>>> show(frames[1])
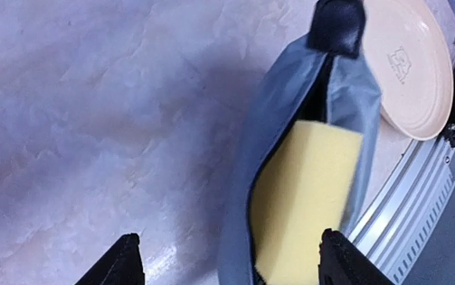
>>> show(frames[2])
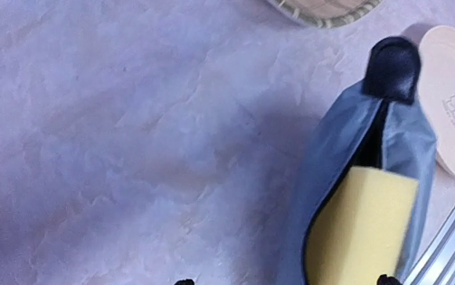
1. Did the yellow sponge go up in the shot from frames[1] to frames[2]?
no
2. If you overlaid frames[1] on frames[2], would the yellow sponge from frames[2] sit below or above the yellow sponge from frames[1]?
below
